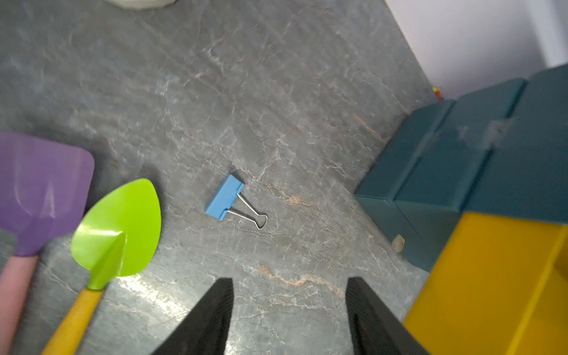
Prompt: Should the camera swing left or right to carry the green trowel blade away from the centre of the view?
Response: right

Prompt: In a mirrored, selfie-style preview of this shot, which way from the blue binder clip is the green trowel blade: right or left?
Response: right

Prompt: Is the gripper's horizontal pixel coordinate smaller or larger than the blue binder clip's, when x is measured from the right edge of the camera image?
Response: smaller

